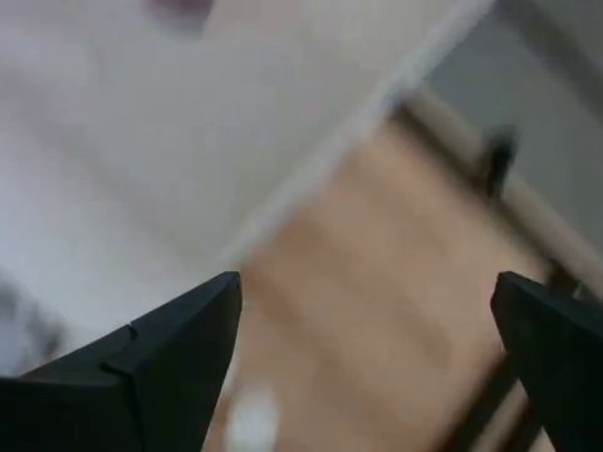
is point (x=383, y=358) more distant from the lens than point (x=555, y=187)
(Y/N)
N
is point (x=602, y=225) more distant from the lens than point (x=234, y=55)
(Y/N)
Y
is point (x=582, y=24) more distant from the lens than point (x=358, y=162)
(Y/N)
Y
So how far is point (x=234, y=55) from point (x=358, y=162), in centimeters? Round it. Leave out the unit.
16
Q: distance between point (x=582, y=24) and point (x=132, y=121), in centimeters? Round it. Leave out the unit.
186
